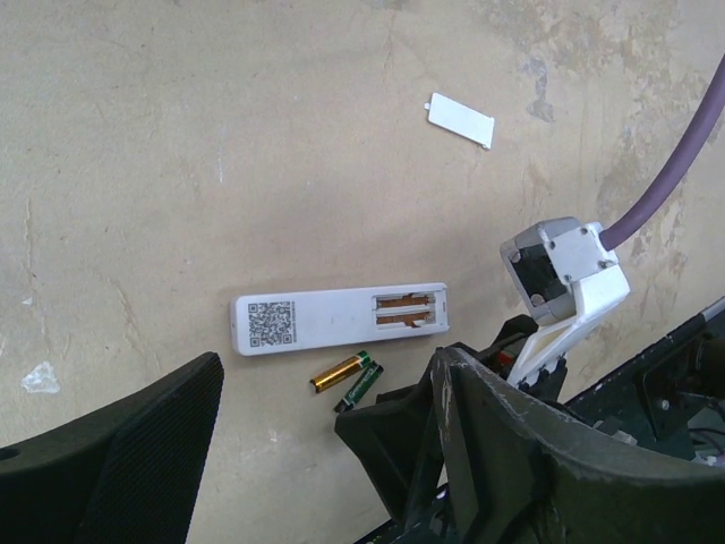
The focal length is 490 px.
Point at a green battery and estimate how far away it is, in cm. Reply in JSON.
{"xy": [370, 374], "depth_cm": 33.1}
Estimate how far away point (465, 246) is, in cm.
37.9
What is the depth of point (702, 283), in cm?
51.7
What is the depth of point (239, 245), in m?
0.303
